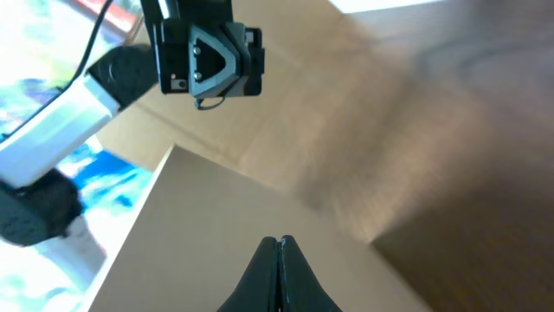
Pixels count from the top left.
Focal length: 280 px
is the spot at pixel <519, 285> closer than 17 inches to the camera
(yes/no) yes
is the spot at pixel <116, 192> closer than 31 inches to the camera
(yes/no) no
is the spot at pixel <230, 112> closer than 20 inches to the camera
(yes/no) no
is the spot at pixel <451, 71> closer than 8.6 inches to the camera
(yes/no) no
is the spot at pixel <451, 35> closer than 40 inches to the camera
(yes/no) yes
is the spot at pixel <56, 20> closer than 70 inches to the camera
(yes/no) yes
